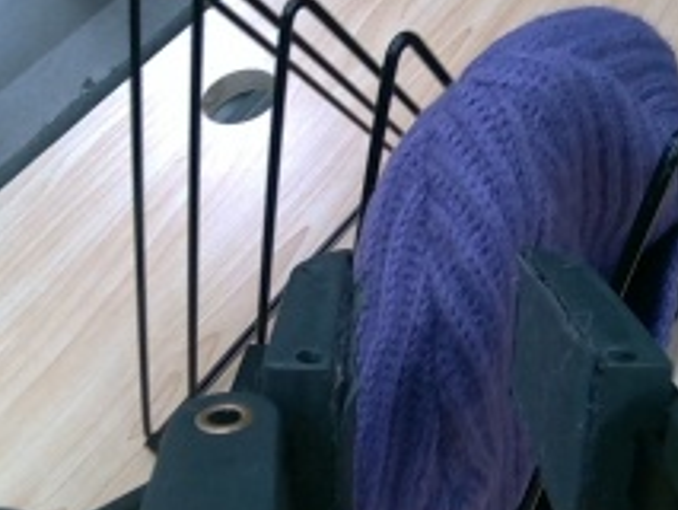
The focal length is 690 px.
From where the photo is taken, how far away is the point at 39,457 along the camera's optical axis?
310 mm

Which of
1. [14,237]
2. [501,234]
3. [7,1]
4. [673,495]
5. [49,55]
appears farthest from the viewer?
[7,1]

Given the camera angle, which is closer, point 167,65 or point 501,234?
point 501,234

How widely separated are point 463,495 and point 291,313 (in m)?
0.083

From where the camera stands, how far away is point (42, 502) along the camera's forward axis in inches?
11.70

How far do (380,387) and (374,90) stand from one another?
0.308 metres

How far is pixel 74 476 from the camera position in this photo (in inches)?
11.86

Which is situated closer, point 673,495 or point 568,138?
point 673,495

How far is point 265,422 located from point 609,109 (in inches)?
4.27

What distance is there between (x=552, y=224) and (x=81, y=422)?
259 millimetres

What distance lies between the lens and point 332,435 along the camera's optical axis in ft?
0.247

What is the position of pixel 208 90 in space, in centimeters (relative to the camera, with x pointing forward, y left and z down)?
(44.0, 8.1, -10.3)

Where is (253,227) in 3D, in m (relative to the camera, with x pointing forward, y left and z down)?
(0.365, 0.044, -0.014)

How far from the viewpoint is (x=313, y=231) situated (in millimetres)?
357

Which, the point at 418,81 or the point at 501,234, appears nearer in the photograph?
the point at 501,234

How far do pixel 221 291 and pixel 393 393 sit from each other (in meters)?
0.230

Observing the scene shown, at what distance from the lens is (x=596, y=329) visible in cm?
7.8

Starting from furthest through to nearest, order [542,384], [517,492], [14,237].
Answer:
[14,237] → [517,492] → [542,384]

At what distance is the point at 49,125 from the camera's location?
1.382 metres

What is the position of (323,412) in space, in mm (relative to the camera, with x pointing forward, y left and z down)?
(74, 2, 17)

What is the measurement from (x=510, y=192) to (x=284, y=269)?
0.229m

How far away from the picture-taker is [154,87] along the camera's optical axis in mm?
452

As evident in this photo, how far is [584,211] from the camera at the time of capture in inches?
5.56
